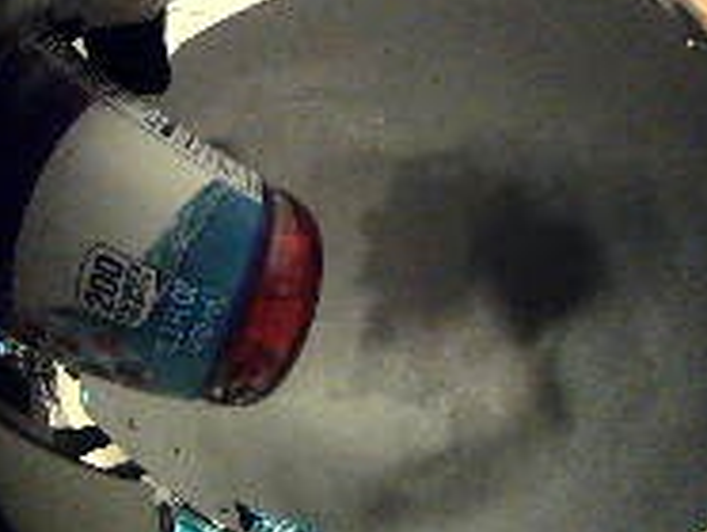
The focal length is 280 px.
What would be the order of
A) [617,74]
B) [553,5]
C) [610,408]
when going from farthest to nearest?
1. [553,5]
2. [617,74]
3. [610,408]

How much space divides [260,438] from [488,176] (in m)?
0.32

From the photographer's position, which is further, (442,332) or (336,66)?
(336,66)

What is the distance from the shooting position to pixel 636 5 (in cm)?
18.6

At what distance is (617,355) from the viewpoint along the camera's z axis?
0.520 ft

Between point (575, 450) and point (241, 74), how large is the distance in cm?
64.3

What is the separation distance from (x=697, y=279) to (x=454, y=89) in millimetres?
309

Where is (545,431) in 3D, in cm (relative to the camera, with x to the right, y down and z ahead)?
(13.3, 13.0, 17.1)

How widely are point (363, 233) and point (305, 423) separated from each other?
176 millimetres

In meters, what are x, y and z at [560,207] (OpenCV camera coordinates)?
(0.171, -0.047, 0.199)

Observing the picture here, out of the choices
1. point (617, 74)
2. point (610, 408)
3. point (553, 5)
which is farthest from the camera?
point (553, 5)

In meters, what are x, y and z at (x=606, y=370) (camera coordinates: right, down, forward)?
(0.182, 0.087, 0.160)

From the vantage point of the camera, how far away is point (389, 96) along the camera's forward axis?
0.30 meters

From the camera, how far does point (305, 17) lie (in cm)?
42.2

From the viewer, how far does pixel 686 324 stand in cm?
13.4

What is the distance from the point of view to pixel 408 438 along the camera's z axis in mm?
211

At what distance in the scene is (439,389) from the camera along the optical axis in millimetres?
211

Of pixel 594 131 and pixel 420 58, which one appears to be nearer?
pixel 594 131

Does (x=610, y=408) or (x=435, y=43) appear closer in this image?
(x=610, y=408)

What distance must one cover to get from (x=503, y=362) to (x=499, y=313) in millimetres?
38

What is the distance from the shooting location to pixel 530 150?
0.722 feet

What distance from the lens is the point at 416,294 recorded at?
0.767 ft

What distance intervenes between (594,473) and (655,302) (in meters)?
0.15
